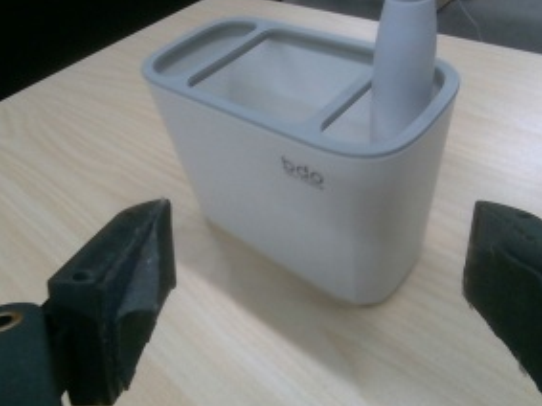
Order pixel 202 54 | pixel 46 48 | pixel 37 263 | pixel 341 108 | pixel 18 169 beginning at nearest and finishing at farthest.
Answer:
pixel 341 108 < pixel 202 54 < pixel 37 263 < pixel 18 169 < pixel 46 48

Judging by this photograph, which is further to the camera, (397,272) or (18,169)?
(18,169)

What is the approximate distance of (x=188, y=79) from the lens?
199 mm

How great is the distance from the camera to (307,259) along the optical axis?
0.730ft

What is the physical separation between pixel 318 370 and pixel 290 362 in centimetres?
1.5

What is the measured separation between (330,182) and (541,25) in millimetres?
1884

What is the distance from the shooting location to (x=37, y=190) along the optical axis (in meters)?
0.34

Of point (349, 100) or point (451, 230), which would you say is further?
point (451, 230)

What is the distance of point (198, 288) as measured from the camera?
253 mm

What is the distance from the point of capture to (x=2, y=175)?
36.3cm

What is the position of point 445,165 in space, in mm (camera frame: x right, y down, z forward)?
(125, -27, 294)

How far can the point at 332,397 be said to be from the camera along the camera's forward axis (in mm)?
200

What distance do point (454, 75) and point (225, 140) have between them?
10.4 cm

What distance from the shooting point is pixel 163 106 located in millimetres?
214

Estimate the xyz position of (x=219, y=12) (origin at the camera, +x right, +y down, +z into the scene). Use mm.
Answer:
(-68, -253, 547)

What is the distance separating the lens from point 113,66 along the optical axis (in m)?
0.48

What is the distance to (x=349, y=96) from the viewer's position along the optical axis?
17.6 centimetres

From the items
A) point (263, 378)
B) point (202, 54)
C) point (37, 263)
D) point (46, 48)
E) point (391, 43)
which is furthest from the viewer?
point (46, 48)

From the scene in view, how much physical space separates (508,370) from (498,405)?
18 millimetres

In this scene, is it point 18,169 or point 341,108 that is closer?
point 341,108

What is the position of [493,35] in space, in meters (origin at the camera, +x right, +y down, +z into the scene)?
(0.865, -0.653, 1.577)

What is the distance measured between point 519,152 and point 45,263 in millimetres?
341

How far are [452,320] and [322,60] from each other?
0.15 m
